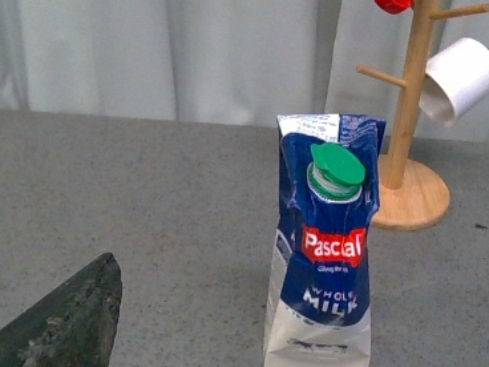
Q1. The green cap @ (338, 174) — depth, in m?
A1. 0.287 meters

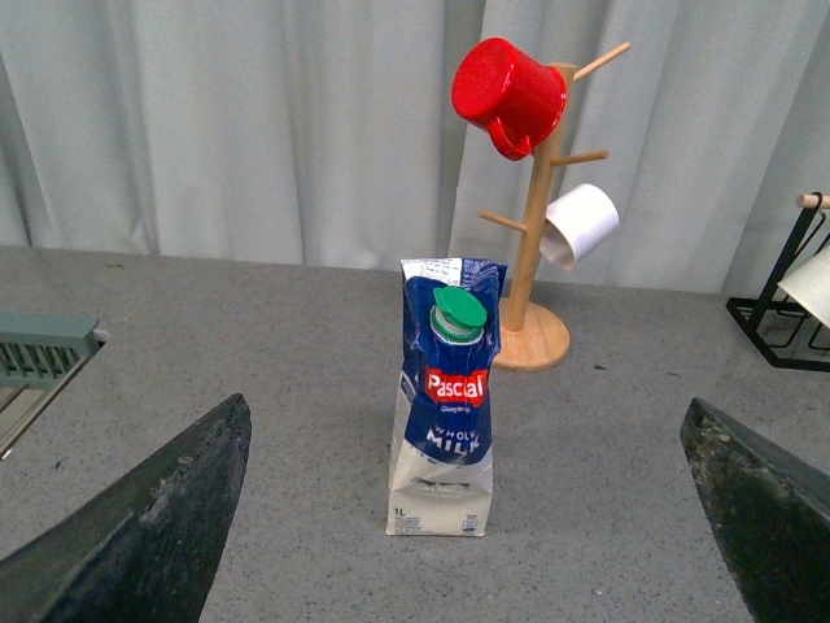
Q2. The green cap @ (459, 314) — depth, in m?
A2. 0.289 meters

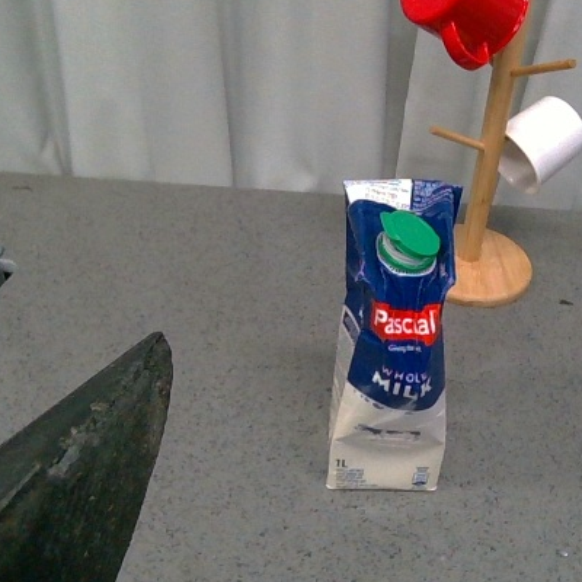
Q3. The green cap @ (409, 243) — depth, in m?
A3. 0.286 meters

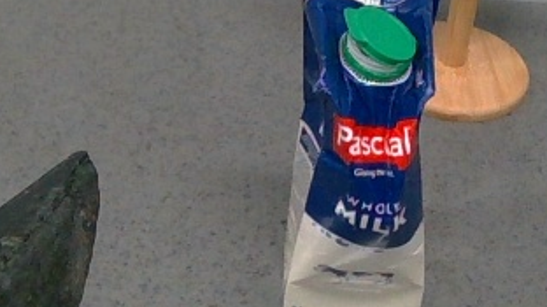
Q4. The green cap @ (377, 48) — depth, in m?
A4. 0.287 meters

